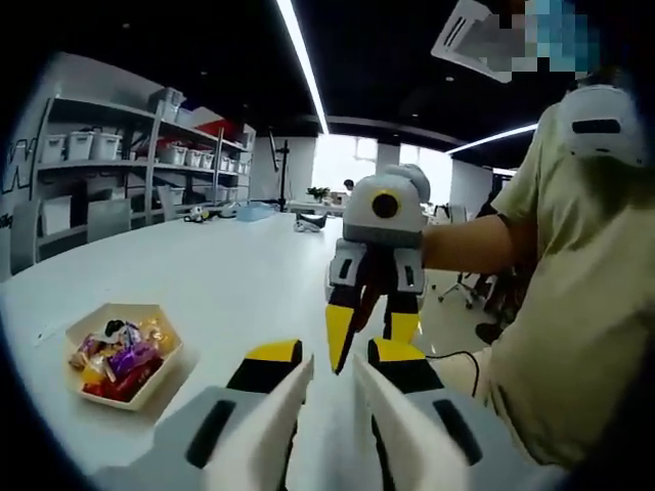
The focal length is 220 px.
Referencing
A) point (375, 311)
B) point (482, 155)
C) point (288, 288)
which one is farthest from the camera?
point (482, 155)

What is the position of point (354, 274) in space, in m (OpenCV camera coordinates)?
(0.019, 0.024, 0.176)

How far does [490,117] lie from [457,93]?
3.331 feet

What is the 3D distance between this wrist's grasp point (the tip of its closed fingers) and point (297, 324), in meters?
0.216

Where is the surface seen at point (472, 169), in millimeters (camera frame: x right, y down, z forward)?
(3951, -2144, 4880)

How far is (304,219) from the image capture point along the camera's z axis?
3.708 feet

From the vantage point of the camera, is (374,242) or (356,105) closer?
(374,242)

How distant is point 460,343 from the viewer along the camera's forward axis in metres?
1.336

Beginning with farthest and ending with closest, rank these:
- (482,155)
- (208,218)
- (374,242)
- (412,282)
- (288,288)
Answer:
1. (482,155)
2. (208,218)
3. (288,288)
4. (374,242)
5. (412,282)

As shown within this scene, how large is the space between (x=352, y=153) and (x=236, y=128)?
290.2cm

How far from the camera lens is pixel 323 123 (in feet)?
14.255

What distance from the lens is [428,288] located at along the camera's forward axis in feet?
7.748

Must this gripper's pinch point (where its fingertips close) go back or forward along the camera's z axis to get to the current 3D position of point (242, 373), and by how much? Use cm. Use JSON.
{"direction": "back", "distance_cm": 5.6}

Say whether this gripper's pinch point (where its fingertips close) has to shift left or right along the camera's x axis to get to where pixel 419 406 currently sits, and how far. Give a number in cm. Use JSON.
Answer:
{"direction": "right", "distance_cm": 2.9}

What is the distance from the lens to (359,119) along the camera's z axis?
13.660 feet

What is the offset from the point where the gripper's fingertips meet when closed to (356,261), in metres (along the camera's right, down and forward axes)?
(0.024, -0.037, 0.063)

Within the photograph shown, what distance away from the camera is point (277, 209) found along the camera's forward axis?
2057mm

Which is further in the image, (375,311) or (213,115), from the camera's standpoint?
(213,115)

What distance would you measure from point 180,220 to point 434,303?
7.638 feet

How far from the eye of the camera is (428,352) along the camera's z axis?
126.8 centimetres

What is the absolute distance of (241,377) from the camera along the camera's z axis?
66mm

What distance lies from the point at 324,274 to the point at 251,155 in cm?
448.8

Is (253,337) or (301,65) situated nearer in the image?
(253,337)

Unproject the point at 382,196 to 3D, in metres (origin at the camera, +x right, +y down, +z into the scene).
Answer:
(0.044, -0.042, 0.182)

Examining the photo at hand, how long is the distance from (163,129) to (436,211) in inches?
185.08

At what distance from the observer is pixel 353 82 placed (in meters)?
2.761

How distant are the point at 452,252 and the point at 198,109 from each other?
13.404ft
